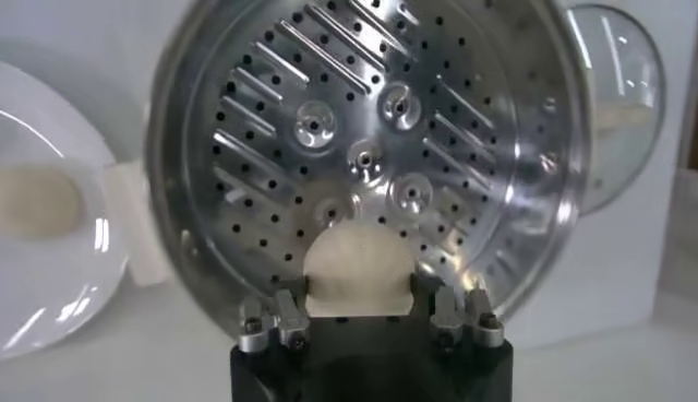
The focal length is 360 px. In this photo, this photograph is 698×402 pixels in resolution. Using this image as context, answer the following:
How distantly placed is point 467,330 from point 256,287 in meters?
0.19

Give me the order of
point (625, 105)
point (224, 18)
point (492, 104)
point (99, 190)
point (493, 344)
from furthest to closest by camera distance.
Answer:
point (625, 105)
point (99, 190)
point (492, 104)
point (224, 18)
point (493, 344)

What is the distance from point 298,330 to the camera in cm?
15.1

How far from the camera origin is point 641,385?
659 mm

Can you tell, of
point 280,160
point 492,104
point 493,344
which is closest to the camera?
point 493,344

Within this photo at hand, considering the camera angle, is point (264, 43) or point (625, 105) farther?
point (625, 105)

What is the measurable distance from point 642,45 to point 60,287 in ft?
2.66

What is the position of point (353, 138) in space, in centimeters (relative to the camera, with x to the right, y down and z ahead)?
(0.2, -5.6, 29.2)

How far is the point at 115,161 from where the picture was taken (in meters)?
0.37

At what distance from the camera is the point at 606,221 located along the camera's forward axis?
1.856 feet

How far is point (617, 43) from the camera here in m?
0.49

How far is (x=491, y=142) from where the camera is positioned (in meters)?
0.32

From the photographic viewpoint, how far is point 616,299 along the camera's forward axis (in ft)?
2.01

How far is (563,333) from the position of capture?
0.60 metres

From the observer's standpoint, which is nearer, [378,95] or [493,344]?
[493,344]

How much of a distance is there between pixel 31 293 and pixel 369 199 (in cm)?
39.1

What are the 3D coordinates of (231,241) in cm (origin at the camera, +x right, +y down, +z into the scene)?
(-9.7, 2.8, 29.1)

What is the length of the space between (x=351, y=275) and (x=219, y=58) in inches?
7.06

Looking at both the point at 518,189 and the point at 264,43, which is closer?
the point at 264,43

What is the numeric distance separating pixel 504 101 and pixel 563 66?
0.07 metres

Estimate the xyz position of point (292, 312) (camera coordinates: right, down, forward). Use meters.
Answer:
(-0.027, 0.048, 0.165)

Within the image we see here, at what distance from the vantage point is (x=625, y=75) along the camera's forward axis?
511mm

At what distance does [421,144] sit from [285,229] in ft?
0.45
